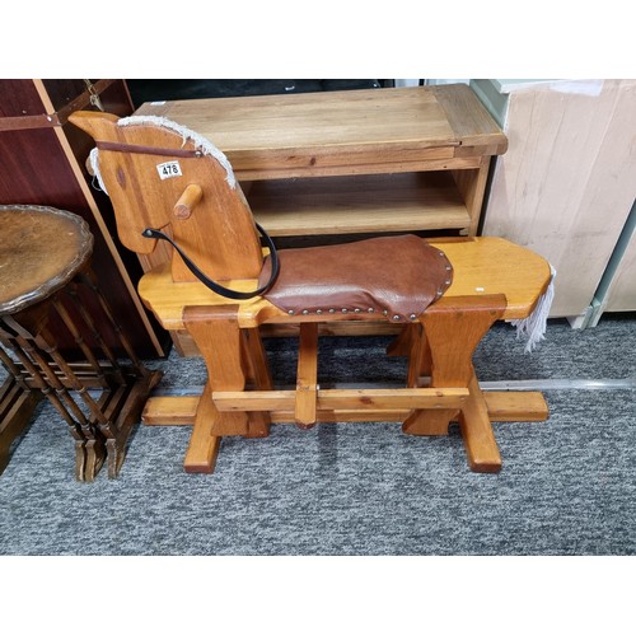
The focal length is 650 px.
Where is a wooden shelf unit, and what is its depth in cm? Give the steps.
Position in the image: (354, 155)
Opposite edges: (138, 112), (489, 168)
Apparent size = √((489 − 138)² + (168 − 112)²) = 355 px
Actual size ≈ 83.6 cm
Depth = focal length × actual size ÷ apparent size = 650 × 83.6 ÷ 355 = 153.1 cm
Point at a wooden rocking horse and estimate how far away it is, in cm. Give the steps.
Position in the image: (307, 295)
Opposite edges: (70, 120), (543, 406)
Apparent size = √((543 − 70)² + (406 − 120)²) = 553 px
Actual size ≈ 115.8 cm
Depth = focal length × actual size ÷ apparent size = 650 × 115.8 ÷ 553 = 136.1 cm
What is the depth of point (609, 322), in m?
1.872
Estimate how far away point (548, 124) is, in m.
1.443
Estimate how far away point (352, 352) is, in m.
1.848
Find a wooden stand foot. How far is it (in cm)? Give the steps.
Position in the image: (202, 436)
Opposite edges: (199, 472), (209, 382)
Apparent size = √((209 − 199)² + (472 − 382)²) = 91 px
Actual size ≈ 21.9 cm
Depth = focal length × actual size ÷ apparent size = 650 × 21.9 ÷ 91 = 156.4 cm
